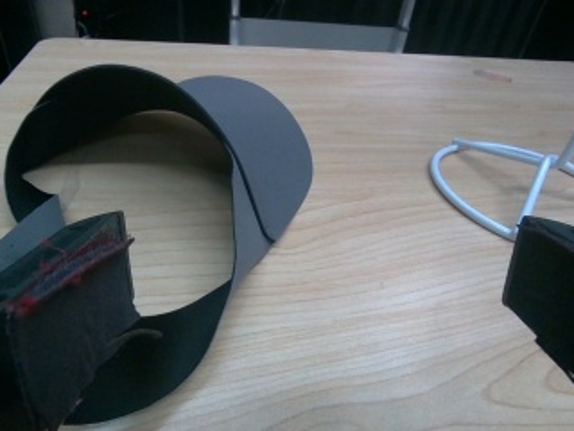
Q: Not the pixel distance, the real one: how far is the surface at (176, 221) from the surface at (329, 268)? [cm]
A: 8.6 centimetres
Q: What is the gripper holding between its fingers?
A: Nothing, it looks empty
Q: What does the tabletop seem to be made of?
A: It seems to be made of light-coloured wood or a wood-look laminate.
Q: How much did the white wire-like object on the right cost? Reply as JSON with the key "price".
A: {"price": "can't tell from the photo"}
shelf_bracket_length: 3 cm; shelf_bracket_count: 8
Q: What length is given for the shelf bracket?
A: The shelf bracket's length is given as 3 cm.
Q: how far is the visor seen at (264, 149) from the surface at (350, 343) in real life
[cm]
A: 12.7 centimetres
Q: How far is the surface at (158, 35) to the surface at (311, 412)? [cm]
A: 173.5 centimetres
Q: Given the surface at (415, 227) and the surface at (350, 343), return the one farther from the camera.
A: the surface at (415, 227)
